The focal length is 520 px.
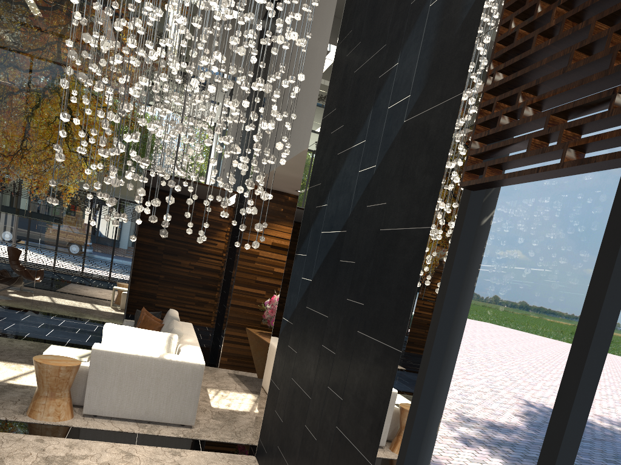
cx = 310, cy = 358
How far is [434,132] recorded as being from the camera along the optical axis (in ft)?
7.76

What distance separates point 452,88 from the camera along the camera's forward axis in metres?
2.26

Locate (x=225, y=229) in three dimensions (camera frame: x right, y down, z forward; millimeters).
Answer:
(-1923, -2897, 11803)

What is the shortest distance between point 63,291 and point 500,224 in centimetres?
822

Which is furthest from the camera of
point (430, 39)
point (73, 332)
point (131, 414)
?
point (73, 332)

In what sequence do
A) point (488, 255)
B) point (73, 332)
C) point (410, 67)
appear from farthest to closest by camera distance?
point (73, 332), point (410, 67), point (488, 255)

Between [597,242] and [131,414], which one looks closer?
[597,242]

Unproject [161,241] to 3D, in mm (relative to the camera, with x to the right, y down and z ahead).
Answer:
(-3277, -2572, 11511)

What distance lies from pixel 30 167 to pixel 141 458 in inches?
206

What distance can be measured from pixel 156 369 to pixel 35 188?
4187mm

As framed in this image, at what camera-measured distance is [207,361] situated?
8.45 m

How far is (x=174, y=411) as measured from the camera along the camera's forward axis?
505cm

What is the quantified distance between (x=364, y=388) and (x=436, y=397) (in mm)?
698

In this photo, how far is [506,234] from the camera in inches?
68.7

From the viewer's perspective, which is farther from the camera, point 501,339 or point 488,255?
point 488,255

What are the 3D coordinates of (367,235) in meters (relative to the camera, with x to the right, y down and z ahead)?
(0.32, -0.69, 2.96)

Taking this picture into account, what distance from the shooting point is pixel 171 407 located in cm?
503

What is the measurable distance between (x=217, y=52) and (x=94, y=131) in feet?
2.58

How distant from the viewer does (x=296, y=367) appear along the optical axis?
3.94m

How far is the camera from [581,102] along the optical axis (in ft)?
4.46

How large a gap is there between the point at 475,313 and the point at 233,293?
6.35 metres

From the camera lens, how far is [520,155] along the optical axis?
1.57m

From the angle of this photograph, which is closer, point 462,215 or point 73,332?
point 462,215
